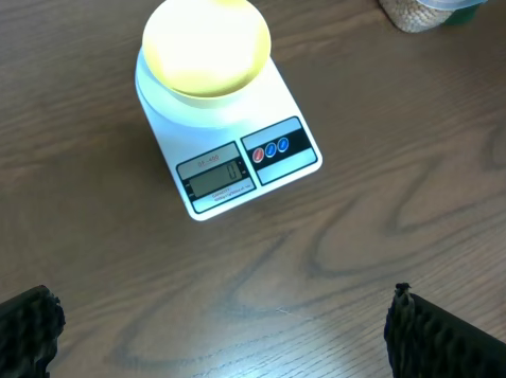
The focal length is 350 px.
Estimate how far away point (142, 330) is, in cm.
33.2
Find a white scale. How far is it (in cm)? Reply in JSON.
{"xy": [240, 149], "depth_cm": 35.8}
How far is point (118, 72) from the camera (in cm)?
40.1
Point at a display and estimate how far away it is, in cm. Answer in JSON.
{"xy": [223, 175], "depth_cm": 35.3}
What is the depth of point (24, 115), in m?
0.386
